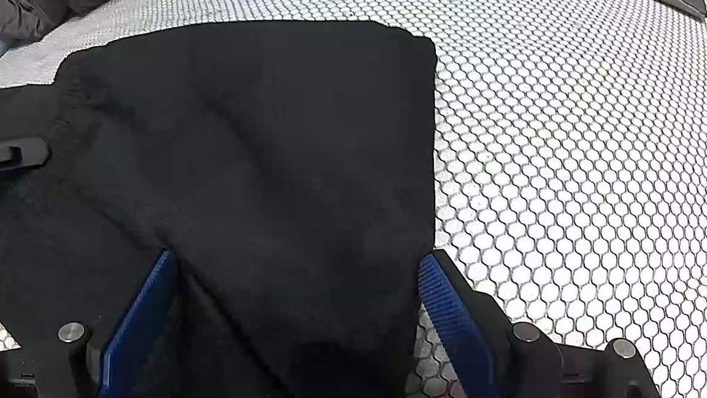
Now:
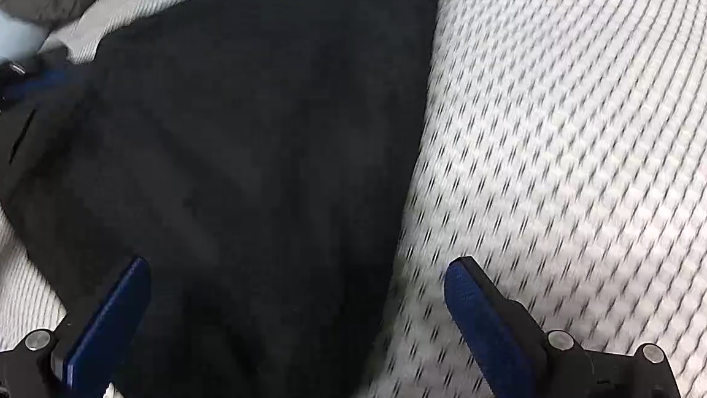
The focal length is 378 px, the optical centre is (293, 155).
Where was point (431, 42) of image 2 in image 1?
moved
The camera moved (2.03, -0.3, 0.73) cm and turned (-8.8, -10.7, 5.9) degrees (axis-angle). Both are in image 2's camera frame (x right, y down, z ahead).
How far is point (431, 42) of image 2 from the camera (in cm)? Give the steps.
Match in image 1: it moved, so can't triangulate
Depth: about 17.1 cm
